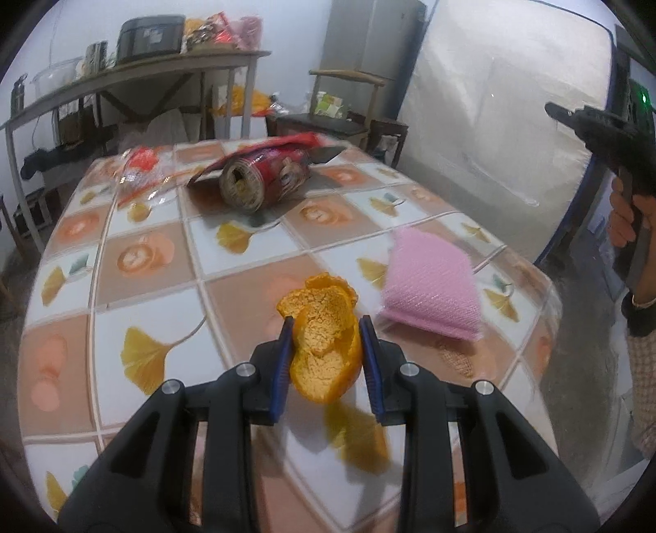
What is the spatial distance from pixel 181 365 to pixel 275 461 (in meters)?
0.079

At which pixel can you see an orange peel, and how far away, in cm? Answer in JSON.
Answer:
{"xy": [324, 349], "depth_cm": 9.9}

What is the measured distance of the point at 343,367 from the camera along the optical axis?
95 mm

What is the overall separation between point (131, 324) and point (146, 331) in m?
0.015

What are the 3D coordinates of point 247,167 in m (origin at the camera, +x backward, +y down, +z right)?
(-0.222, -0.091, -0.079)

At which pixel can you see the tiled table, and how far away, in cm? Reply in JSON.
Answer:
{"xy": [144, 267], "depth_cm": 17.5}

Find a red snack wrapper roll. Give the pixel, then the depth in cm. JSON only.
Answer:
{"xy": [263, 176], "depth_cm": 22.5}

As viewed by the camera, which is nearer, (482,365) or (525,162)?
(482,365)

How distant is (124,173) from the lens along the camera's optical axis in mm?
241

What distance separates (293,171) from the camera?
0.261 meters

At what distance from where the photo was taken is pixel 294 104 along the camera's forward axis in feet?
6.528

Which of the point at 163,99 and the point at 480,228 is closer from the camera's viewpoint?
the point at 480,228

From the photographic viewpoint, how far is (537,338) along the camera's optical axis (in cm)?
18.8

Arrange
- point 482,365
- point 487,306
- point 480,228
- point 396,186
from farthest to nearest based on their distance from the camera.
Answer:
point 396,186, point 480,228, point 487,306, point 482,365

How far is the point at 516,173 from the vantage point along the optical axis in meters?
1.110

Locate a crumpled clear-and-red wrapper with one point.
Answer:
(144, 172)

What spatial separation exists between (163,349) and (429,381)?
151mm

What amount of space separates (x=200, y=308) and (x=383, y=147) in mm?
1573

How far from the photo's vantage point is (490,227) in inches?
52.83

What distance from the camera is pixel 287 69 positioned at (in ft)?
5.656

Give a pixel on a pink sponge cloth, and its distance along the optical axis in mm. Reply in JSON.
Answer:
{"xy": [431, 287], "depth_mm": 174}

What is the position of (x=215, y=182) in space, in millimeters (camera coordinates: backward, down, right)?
(-310, -110, -156)
